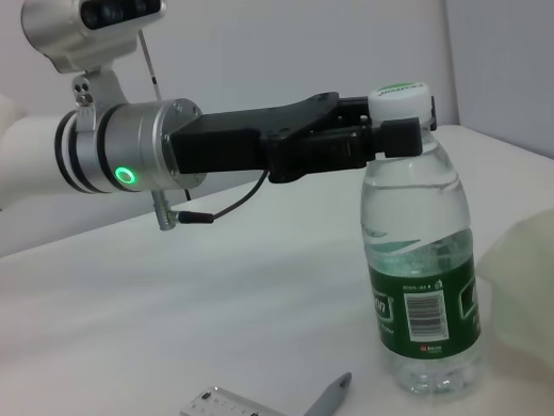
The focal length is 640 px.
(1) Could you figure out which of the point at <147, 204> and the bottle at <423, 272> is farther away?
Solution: The point at <147, 204> is further.
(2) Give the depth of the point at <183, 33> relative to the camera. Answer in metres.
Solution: The camera is 0.738 metres from the point at <183, 33>.
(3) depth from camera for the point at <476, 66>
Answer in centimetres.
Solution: Estimated at 75.1 centimetres.
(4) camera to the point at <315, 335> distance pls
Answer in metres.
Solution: 0.462 metres or so.
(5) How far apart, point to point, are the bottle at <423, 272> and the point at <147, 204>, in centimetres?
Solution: It's about 50.3 centimetres.
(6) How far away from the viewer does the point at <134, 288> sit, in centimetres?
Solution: 59.4 centimetres or so.
